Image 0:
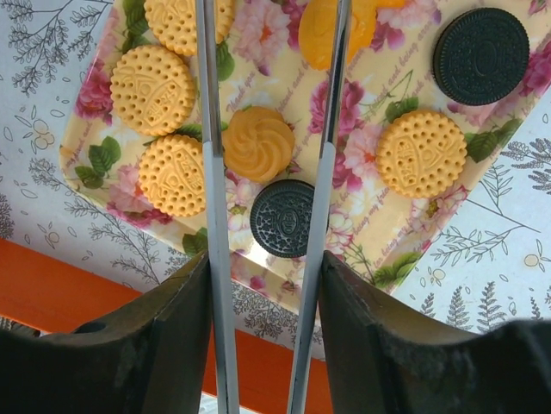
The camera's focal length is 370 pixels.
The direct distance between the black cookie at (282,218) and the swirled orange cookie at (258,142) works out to 5 centimetres.
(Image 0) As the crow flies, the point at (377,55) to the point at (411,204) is 9 centimetres.
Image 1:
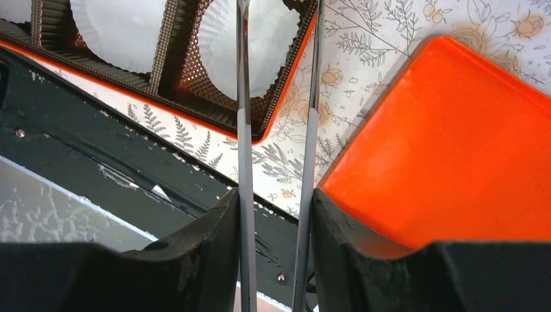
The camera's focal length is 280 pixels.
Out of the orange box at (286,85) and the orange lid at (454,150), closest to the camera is the orange box.
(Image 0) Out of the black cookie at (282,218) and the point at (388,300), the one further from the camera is the black cookie at (282,218).
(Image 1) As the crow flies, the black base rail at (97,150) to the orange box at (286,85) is 24 centimetres.
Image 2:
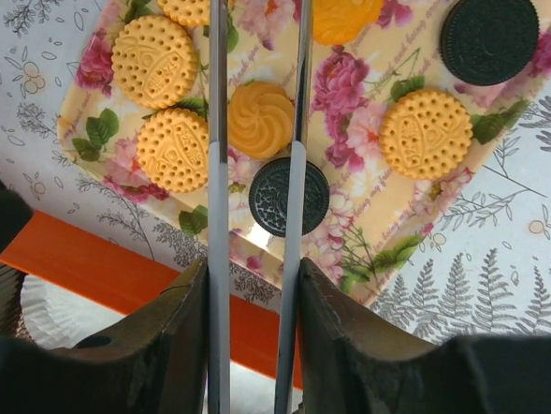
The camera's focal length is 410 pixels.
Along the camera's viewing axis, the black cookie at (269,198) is 23 centimetres out.
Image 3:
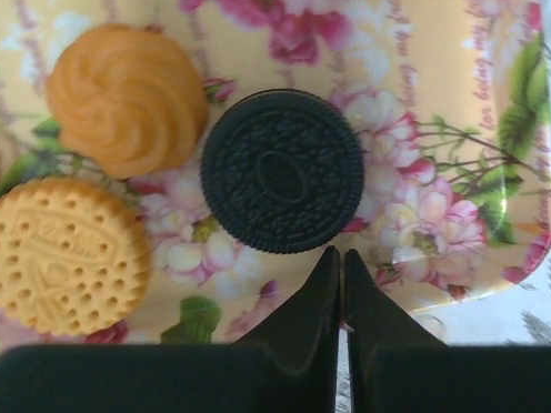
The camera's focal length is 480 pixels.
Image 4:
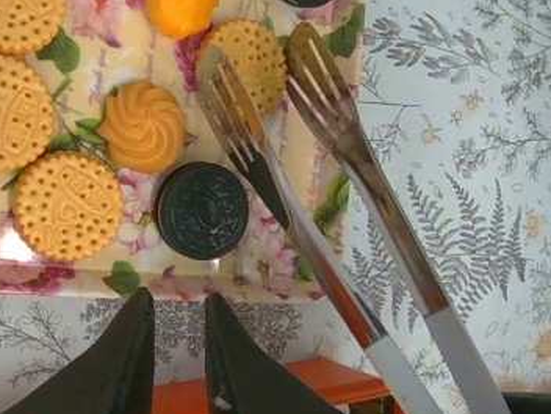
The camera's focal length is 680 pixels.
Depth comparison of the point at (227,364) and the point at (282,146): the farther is the point at (282,146).
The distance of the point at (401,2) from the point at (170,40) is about 15 centimetres.
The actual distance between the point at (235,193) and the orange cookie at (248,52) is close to 7 centimetres.
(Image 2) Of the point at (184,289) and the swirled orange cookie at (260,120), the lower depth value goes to the point at (184,289).
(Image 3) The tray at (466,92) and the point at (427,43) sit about 2 centimetres from each other.
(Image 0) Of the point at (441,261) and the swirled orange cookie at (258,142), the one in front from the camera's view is the swirled orange cookie at (258,142).
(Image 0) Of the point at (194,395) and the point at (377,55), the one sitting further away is the point at (377,55).
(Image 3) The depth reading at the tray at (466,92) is 13 centimetres.
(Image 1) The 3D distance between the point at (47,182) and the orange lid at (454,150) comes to 47 centimetres.
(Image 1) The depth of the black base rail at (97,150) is 32 centimetres.
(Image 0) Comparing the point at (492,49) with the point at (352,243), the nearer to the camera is the point at (492,49).
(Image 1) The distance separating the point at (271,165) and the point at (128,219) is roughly 20 centimetres.
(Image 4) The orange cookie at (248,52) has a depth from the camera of 33 centimetres.
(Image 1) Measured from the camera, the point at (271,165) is 31 centimetres away.
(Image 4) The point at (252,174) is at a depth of 31 centimetres.
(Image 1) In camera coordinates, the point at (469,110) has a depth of 27 centimetres.
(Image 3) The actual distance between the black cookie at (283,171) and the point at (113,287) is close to 6 centimetres.
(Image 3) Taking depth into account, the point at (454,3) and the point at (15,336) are 17 centimetres apart.
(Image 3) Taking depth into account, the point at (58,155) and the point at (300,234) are 7 centimetres apart.
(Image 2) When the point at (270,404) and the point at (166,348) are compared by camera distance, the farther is the point at (270,404).
